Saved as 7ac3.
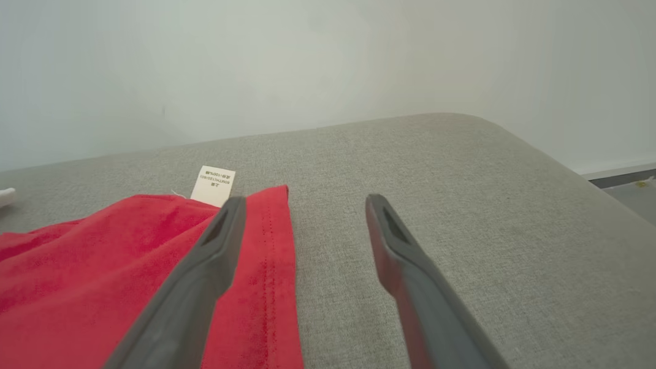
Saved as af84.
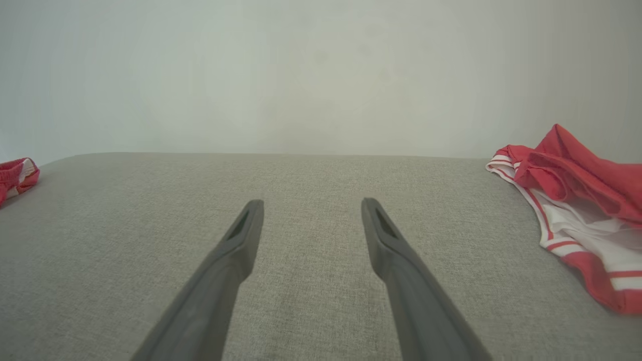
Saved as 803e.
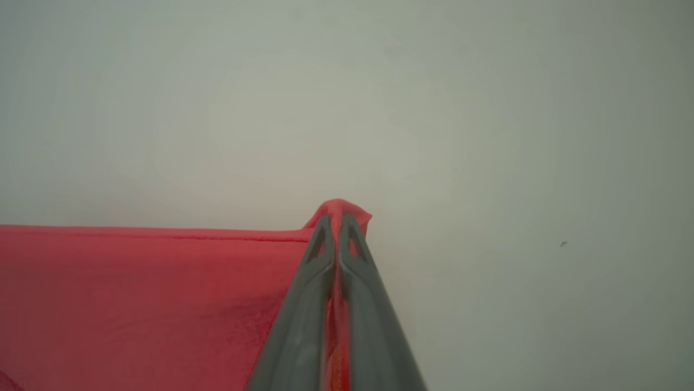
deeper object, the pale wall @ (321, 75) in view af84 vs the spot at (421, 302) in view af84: The pale wall @ (321, 75) in view af84
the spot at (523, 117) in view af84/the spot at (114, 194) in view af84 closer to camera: The spot at (114, 194) in view af84
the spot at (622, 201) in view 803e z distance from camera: 222mm
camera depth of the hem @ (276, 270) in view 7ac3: 173mm
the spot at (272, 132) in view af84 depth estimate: 541mm
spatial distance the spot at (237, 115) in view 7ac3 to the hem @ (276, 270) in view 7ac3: 405mm
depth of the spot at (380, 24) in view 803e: 182mm
